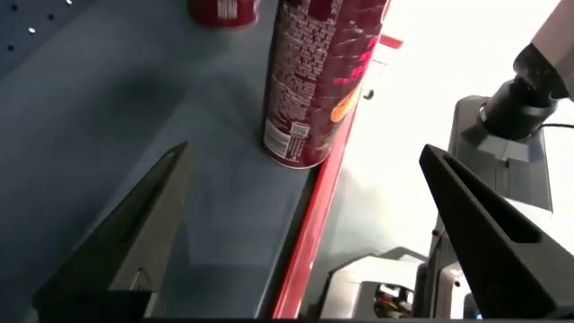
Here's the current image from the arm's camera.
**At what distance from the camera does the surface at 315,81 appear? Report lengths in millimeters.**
170 millimeters, roughly.

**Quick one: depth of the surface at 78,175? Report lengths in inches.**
Depth: 8.5 inches.

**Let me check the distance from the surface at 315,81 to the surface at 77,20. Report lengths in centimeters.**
approx 27.0 centimeters

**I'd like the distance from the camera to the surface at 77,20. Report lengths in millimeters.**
I'd say 289 millimeters.

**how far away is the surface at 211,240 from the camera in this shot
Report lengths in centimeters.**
About 20.7 centimeters.

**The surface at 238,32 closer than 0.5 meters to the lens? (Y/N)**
Y

